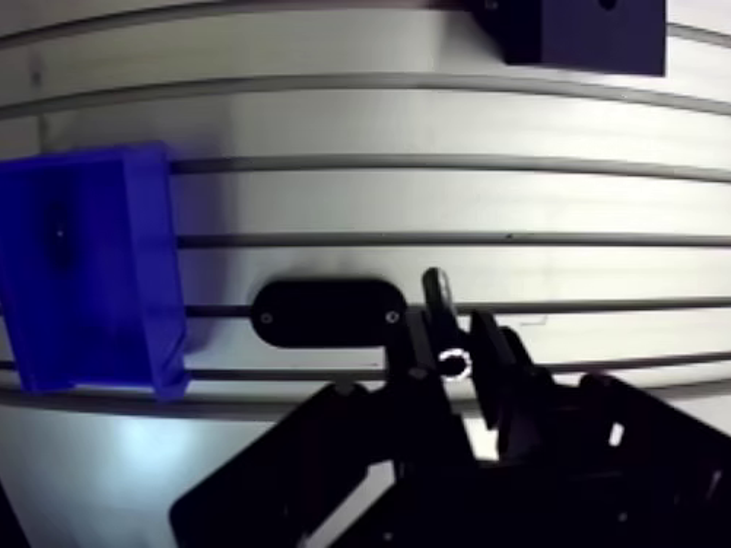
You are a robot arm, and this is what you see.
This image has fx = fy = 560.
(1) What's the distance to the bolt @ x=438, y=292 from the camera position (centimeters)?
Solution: Looks like 19.0 cm.
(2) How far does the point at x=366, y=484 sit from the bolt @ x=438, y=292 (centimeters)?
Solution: Around 27.9 cm.
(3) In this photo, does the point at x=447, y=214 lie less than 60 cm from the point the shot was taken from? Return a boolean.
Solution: true
